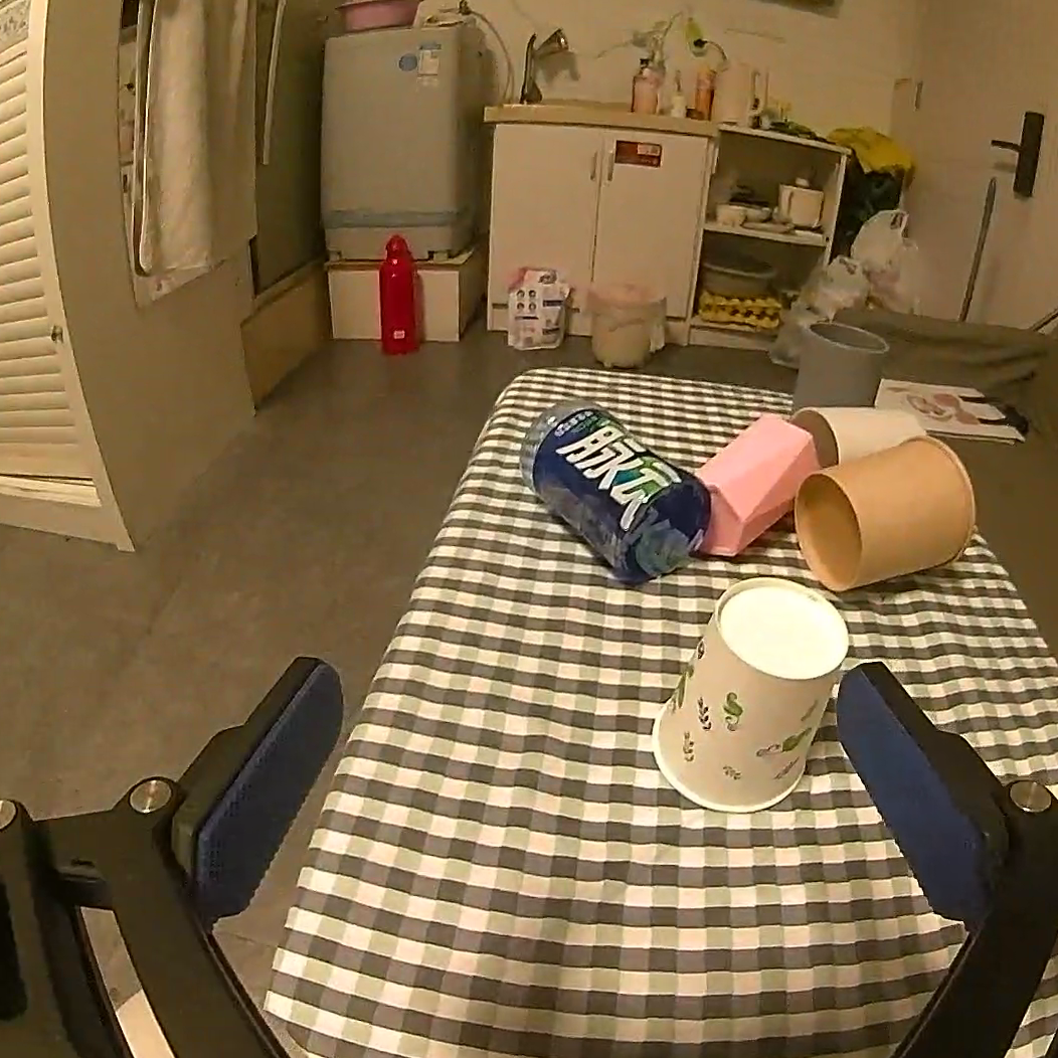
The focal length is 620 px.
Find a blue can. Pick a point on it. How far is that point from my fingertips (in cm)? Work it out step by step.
Where the fingertips would meet: pixel (585, 654), depth: about 13.1 cm
Blue can: pixel (636, 508), depth: about 31.3 cm
Forward = object depth - fingertip depth = 31.3 - 13.1 = 18.2 cm
Right of the fingertips: about 2.5 cm
Down from the fingertips: about -2.7 cm
Total distance = sqrt(forward^2 + right^2 + down^2) = sqrt(18.2^2 + 2.5^2 + (-2.7)^2) = 18.6 cm
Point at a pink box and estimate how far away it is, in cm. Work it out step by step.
Position in the image: (752, 481)
Edges: (719, 452), (778, 518)
Size in the image = sqrt((778 - 719)^2 + (518 - 452)^2) = 89 px
True size: about 5.4 cm
Depth = focal length * true size / size in the image = 620 * 5.4 / 89 = 37.6 cm
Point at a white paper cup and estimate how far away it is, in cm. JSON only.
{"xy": [842, 431], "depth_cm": 39.3}
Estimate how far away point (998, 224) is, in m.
1.391
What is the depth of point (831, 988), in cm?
15.8
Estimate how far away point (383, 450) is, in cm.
140.9
